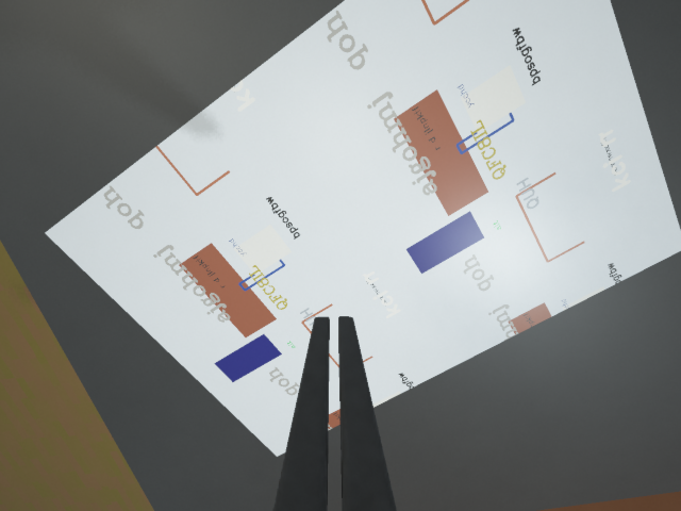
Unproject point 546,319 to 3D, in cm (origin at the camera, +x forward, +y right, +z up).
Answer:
(23.2, 12.9, -4.0)

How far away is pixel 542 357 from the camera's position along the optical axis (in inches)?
9.58

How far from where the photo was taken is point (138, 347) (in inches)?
9.19

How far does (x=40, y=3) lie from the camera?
16.3cm

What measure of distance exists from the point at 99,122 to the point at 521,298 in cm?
25.1

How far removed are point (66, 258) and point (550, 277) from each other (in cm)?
28.1

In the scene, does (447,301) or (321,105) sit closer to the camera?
(321,105)

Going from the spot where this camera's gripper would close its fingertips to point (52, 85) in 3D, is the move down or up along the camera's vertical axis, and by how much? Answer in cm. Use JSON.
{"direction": "up", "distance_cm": 10.1}

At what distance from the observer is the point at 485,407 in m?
0.259

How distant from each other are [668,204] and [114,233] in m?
0.307

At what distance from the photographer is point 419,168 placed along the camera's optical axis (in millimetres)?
194

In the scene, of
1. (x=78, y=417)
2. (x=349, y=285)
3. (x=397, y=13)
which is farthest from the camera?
(x=78, y=417)

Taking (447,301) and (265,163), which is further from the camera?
(447,301)

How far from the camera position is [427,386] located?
0.251 m

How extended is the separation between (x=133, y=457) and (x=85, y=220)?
18.1cm

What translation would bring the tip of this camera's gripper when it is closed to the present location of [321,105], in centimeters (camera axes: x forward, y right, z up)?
(7.3, -0.7, 9.3)

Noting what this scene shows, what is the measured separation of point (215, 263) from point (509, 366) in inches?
7.86

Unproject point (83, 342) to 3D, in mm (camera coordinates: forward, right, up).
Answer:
(231, -161, -54)

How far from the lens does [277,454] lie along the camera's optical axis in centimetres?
27.2

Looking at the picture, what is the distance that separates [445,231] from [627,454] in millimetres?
240

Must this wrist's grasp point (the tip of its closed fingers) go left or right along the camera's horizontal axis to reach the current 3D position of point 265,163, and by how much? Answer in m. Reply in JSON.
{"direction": "left", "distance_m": 0.037}

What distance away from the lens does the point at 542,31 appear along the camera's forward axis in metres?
0.171

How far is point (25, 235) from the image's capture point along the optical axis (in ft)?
0.667

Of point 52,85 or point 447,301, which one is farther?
point 447,301

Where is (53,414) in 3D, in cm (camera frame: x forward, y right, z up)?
(115.6, -89.8, -49.8)

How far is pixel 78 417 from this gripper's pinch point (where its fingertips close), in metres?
1.426

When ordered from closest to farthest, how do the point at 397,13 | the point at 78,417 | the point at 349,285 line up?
the point at 397,13
the point at 349,285
the point at 78,417
